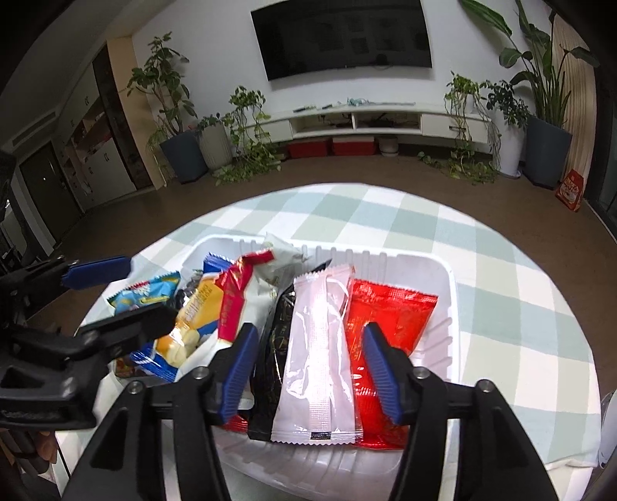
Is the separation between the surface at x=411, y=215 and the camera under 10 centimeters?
no
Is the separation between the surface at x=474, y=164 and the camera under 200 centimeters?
yes
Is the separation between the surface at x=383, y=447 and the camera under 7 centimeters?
no
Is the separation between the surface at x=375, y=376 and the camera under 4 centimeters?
no
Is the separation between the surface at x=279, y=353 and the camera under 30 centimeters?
yes
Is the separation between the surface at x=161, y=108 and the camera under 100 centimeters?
no
